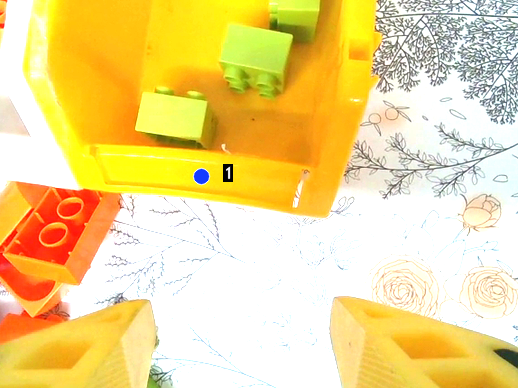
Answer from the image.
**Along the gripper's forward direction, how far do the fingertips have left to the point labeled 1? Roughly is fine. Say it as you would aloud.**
Seven centimetres.

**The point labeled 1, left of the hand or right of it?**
Left.

